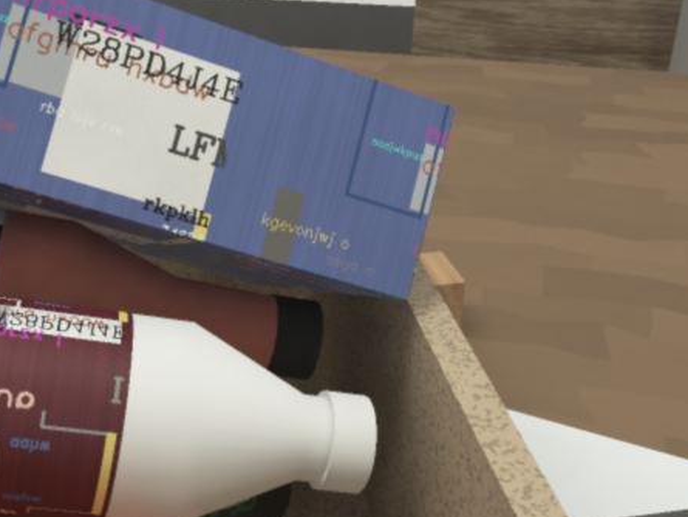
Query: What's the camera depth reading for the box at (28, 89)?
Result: 0.248 m
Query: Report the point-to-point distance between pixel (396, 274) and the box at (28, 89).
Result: 0.122 m
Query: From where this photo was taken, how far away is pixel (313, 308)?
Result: 0.339 m
